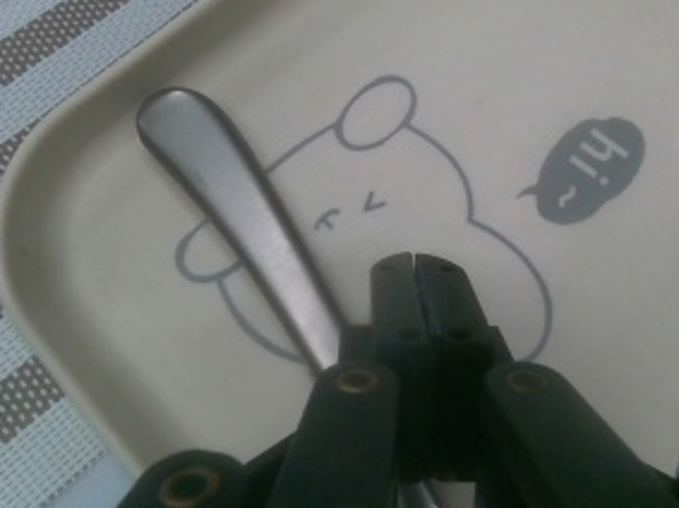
- the dark speech bubble at (x=593, y=161) - width: 18mm
- the metal utensil at (x=190, y=137) depth value: 117mm
